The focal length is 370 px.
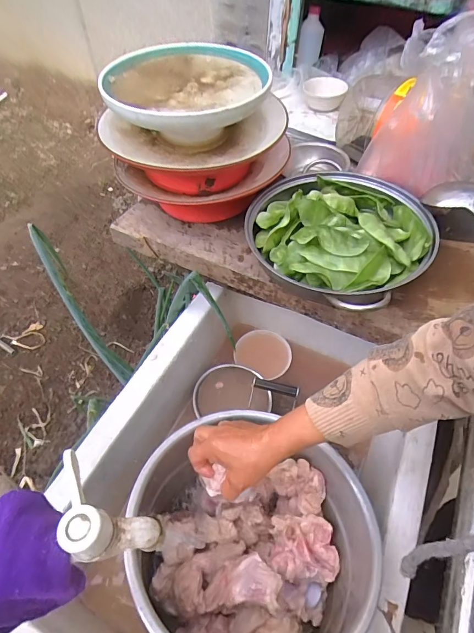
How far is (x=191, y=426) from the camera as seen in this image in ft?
1.623

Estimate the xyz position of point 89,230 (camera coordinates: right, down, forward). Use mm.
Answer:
(-648, -377, 1645)

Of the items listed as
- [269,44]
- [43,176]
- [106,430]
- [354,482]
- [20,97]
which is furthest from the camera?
[20,97]

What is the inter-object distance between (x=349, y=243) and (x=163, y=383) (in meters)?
0.342

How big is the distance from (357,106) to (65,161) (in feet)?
5.500

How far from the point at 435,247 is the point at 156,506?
530 millimetres

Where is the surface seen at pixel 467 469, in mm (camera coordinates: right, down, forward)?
(285, 189, 462)

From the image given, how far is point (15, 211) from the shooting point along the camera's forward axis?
5.496 ft

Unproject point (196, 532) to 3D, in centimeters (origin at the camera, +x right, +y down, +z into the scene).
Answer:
(-5.5, 29.1, 50.3)

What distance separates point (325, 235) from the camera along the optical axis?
1.697 feet

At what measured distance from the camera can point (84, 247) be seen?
62.79 inches

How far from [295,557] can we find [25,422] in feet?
3.402

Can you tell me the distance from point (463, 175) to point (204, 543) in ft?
2.113

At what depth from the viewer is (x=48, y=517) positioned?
251 millimetres

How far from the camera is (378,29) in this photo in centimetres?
94.0

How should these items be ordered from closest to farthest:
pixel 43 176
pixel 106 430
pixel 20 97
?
pixel 106 430
pixel 43 176
pixel 20 97

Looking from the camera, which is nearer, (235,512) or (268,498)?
(235,512)

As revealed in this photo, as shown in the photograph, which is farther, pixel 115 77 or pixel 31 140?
pixel 31 140

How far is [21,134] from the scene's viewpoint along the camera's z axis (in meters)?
1.983

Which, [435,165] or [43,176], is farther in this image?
[43,176]

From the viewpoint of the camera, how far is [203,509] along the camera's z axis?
537mm

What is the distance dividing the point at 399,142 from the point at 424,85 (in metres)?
0.082

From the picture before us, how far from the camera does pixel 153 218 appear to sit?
0.657 meters
